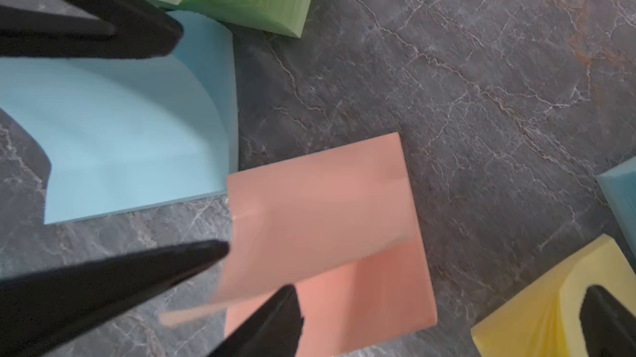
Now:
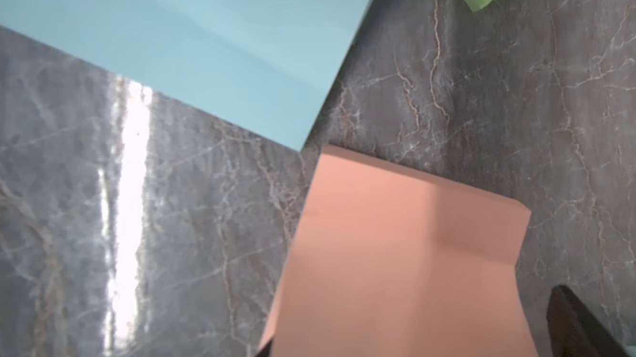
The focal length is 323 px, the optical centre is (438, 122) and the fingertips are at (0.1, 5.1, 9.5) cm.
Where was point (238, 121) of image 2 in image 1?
[189, 196]
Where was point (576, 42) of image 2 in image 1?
out of view
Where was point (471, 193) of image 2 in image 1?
[342, 150]
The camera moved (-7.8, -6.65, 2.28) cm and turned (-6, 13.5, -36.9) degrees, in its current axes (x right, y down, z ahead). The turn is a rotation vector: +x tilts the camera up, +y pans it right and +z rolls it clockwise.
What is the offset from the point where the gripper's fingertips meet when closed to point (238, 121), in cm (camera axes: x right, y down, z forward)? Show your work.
Same point in image 1: (189, 196)
Lens distortion: small
Corrected for the turn = (189, 196) rotated by (6, -13.5, 36.9) degrees = (57, -58)
Shift in x = 57 - 238 = -181 px
Pixels from centre = 57 - 438 = -381 px
Depth = (focal length × move right - pixels from centre × move ahead) / shift = (323 × (-7.8) - (-381) × 2.28) / (-181) = (-2519.4 - (-868.68)) / (-181) = -1650.72 / (-181) = 9.1 cm
Right of the camera = (x - centre x) × depth / focal length = (238 - 438) × 9.1 / 323 = -5.6 cm
Down from the camera = (y - centre y) × depth / focal length = (121 - 122) × 9.1 / 323 = 0.0 cm
From the fingertips = (right, down, depth) - fingertips = (-5.6, 0.0, 9.1) - (0.1, 5.1, 9.5) = (-5.7, -5.1, -0.4) cm
Between the fingers? no
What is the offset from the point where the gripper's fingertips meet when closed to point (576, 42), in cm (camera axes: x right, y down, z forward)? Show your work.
Same point in image 1: out of view, so can't triangulate
Estimated depth ≈ 14.4 cm
Right of the camera ≈ 6.1 cm
Down from the camera ≈ -3.3 cm
From the fingertips = (right, down, depth) - fingertips = (6.1, -3.3, 14.4) - (0.1, 5.1, 9.5) = (6.0, -8.4, 4.9) cm
Between the fingers? no
